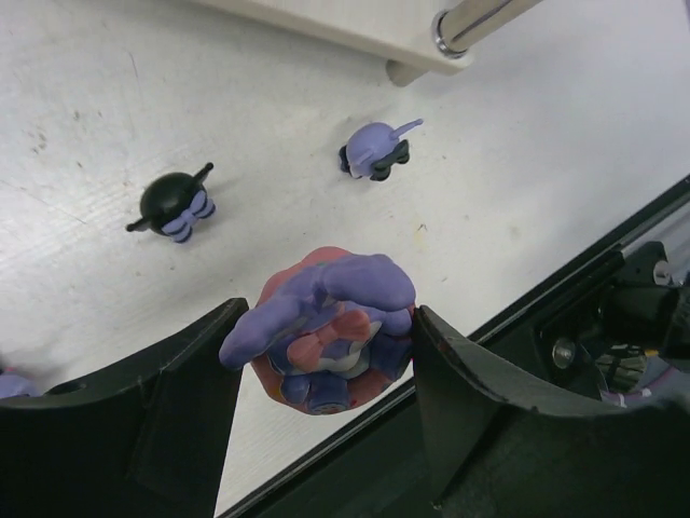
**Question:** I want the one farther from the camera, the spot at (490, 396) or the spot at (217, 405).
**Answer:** That's the spot at (217, 405).

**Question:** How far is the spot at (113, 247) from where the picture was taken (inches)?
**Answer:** Around 10.2 inches.

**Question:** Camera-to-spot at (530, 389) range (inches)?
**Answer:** 3.0 inches, roughly.

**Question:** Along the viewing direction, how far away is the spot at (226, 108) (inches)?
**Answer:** 11.1 inches from the camera.

